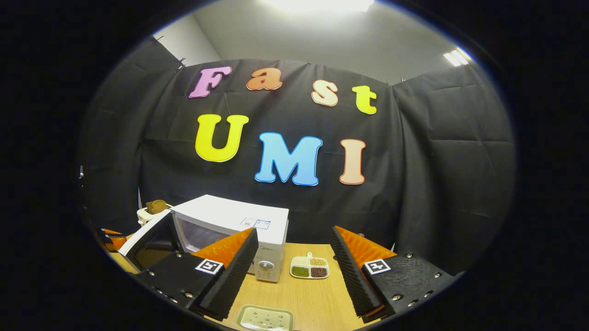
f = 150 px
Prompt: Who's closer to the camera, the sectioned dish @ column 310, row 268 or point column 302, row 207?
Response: the sectioned dish @ column 310, row 268

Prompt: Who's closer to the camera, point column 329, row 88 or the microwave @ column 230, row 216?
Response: the microwave @ column 230, row 216

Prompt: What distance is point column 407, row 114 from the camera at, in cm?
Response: 71.0 cm

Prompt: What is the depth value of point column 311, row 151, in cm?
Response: 78.7 cm

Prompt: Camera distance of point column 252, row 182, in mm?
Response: 756 mm

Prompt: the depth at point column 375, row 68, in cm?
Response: 85.4 cm

